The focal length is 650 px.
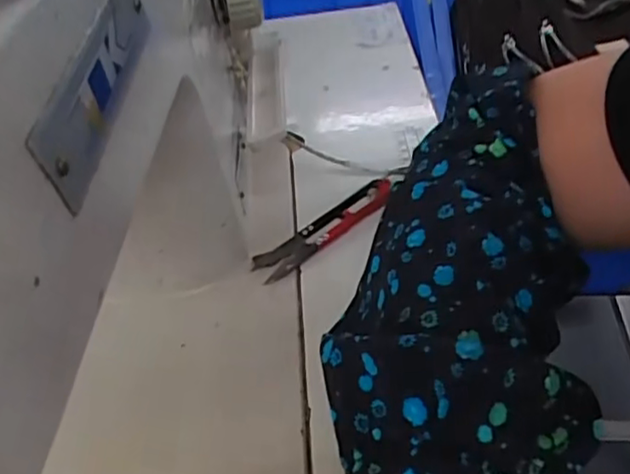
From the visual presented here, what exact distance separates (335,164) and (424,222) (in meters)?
0.142

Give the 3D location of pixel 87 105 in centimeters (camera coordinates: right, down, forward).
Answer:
(-6.3, -3.6, 17.8)

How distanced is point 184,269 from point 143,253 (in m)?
0.028

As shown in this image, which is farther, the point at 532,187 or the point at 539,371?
the point at 532,187

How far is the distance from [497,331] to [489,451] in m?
0.054

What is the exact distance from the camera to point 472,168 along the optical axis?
0.319 m

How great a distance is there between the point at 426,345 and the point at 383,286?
2.79 inches

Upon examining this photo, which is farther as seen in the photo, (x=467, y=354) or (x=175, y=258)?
(x=175, y=258)

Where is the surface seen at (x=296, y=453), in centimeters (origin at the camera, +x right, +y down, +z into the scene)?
(-0.9, 10.2, 30.4)

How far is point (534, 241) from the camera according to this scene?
304mm

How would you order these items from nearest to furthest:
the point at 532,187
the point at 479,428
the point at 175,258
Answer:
the point at 479,428 → the point at 532,187 → the point at 175,258

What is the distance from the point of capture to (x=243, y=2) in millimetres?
362

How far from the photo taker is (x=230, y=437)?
318mm

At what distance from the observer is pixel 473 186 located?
0.307 meters

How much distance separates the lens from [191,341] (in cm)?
35.7

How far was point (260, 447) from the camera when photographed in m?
0.312

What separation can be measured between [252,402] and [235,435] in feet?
0.061

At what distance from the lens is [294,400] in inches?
12.74

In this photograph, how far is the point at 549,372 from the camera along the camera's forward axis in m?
0.252

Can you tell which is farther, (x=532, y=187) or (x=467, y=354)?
(x=532, y=187)

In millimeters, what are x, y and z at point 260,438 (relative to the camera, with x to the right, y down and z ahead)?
(-26, 98, 315)

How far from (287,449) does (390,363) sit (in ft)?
0.286

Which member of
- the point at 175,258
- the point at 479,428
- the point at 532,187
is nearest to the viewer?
the point at 479,428
